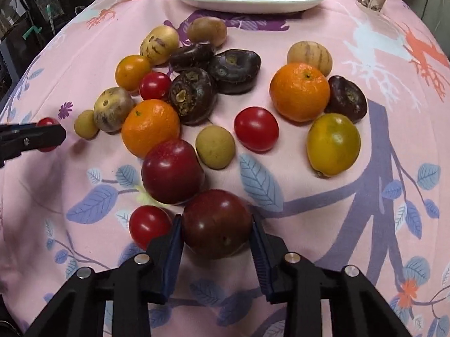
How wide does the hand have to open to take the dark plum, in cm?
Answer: 3.9 cm
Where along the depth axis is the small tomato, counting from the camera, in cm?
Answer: 11.6 cm
